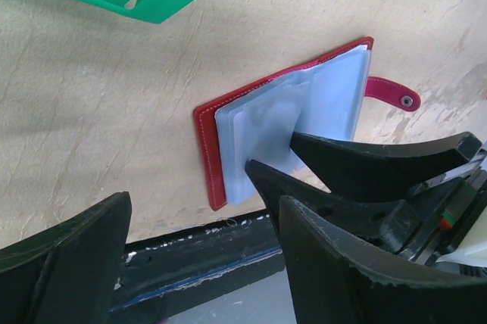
**Question:** What side-to-side motion aligns the claw with the small red card holder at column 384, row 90?
**Answer:** Right: 15.1 centimeters.

**Question:** What's the distance from my viewpoint to the small red card holder?
**Answer:** 28.1 centimeters.

